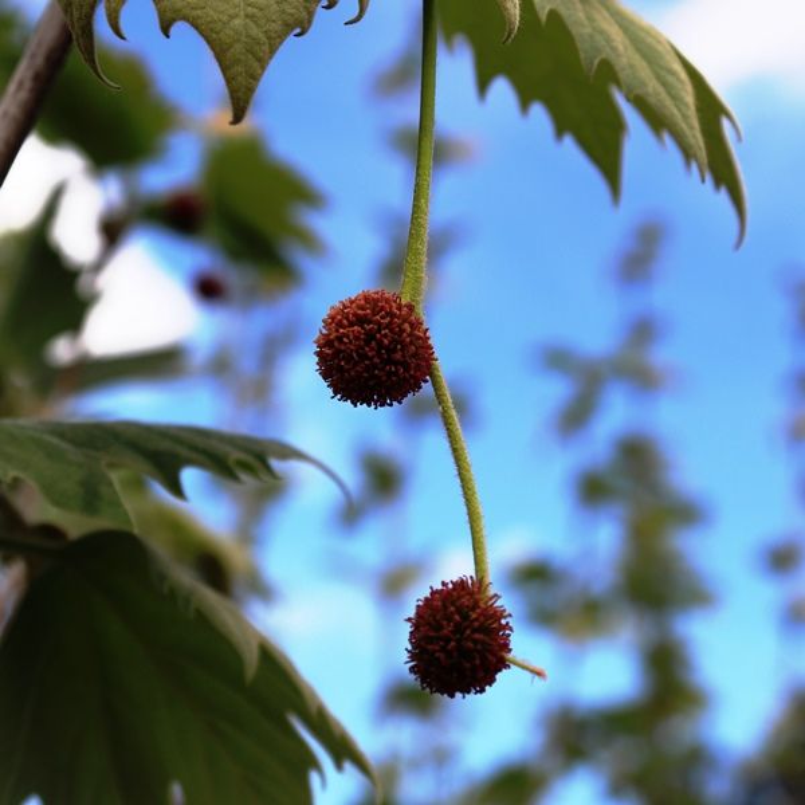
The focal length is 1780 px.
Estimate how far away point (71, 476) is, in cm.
42.9
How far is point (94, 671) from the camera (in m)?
0.476
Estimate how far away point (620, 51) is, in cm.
37.0
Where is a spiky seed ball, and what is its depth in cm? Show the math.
Pixel: (458, 639)
Opposite edges: (444, 695), (472, 578)
Span in the image = sqrt((472 - 444)**2 + (695 - 578)**2) = 120 px
Real span ~ 2.2 cm
Distance = focal length * real span / span in the image = 1780 * 2.2 / 120 = 32.6 cm
